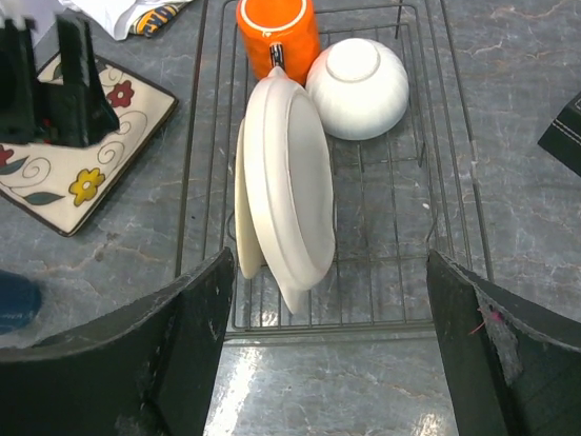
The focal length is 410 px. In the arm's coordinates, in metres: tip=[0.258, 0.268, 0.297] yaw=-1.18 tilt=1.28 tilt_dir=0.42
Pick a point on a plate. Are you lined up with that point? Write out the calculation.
Plate: pixel (288, 186)
Where the gripper would land, going straight down: (363, 338)
Error right in the picture ≈ -0.041 m
Error up in the picture ≈ 0.085 m
Picture right, in the arm's axes = (cos(yaw), sin(yaw)) = (cos(-1.18), sin(-1.18)) = (0.381, -0.925)
Picture up, in the arm's axes = (-sin(yaw), cos(yaw)) = (0.925, 0.381)
Move = error right × picture right + error up × picture up = -0.041 × (0.381, -0.925) + 0.085 × (0.925, 0.381) = (0.063, 0.070) m
Goal = tip + move = (0.258, 0.268) + (0.063, 0.070) = (0.321, 0.338) m
Length of the move = √(0.063² + 0.070²) = 0.094 m
Lined up (within 0.02 m)? 0.094 ≥ 0.02, so no
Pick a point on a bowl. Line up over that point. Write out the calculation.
Bowl: pixel (358, 88)
Where the gripper would land, going straight down: (363, 338)
Error right in the picture ≈ 0.008 m
Error up in the picture ≈ 0.234 m
Picture right, in the arm's axes = (cos(yaw), sin(yaw)) = (cos(-1.18), sin(-1.18)) = (0.381, -0.925)
Picture up, in the arm's axes = (-sin(yaw), cos(yaw)) = (0.925, 0.381)
Move = error right × picture right + error up × picture up = 0.008 × (0.381, -0.925) + 0.234 × (0.925, 0.381) = (0.219, 0.082) m
Goal = tip + move = (0.258, 0.268) + (0.219, 0.082) = (0.477, 0.350) m
Length of the move = √(0.219² + 0.082²) = 0.234 m
Lined up before moving (within 0.02 m)? 0.234 ≥ 0.02, so no
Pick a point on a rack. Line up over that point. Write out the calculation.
Rack: pixel (471, 198)
Where the gripper would land, going straight down: (363, 338)
Error right in the picture ≈ 0.123 m
Error up in the picture ≈ 0.144 m
Picture right, in the arm's axes = (cos(yaw), sin(yaw)) = (cos(-1.18), sin(-1.18)) = (0.381, -0.925)
Picture up, in the arm's axes = (-sin(yaw), cos(yaw)) = (0.925, 0.381)
Move = error right × picture right + error up × picture up = 0.123 × (0.381, -0.925) + 0.144 × (0.925, 0.381) = (0.180, -0.059) m
Goal = tip + move = (0.258, 0.268) + (0.180, -0.059) = (0.438, 0.209) m
Length of the move = √(0.180² + (-0.059)²) = 0.189 m
Lined up before moving (within 0.02 m)? 0.189 ≥ 0.02, so no
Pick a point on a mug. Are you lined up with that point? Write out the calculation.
Mug: pixel (275, 22)
Where the gripper would land, going straight down: (363, 338)
Error right in the picture ≈ -0.075 m
Error up in the picture ≈ 0.301 m
Picture right, in the arm's axes = (cos(yaw), sin(yaw)) = (cos(-1.18), sin(-1.18)) = (0.381, -0.925)
Picture up, in the arm's axes = (-sin(yaw), cos(yaw)) = (0.925, 0.381)
Move = error right × picture right + error up × picture up = -0.075 × (0.381, -0.925) + 0.301 × (0.925, 0.381) = (0.250, 0.184) m
Goal = tip + move = (0.258, 0.268) + (0.250, 0.184) = (0.508, 0.452) m
Length of the move = √(0.250² + 0.184²) = 0.310 m
Lined up (within 0.02 m)? 0.310 ≥ 0.02, so no
